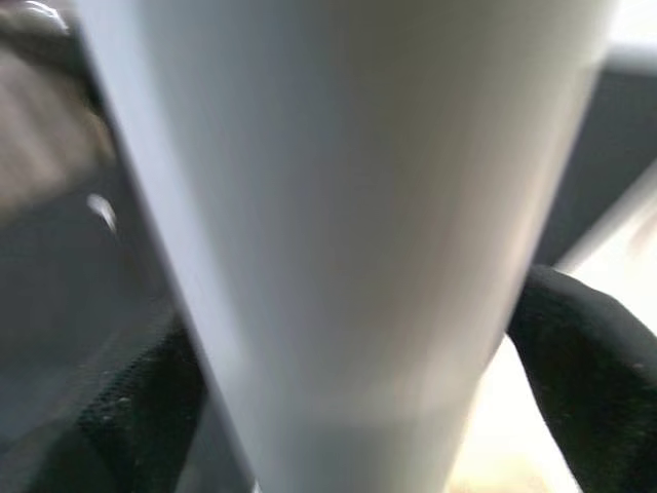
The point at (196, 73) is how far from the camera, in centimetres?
Close to 3.8 cm.
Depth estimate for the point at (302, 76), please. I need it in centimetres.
3.6 cm.
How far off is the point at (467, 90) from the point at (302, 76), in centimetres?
About 1.4 cm.
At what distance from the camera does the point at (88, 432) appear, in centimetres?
That's 5.6 cm.
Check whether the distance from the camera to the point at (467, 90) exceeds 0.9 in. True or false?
true
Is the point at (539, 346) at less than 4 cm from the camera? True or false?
false
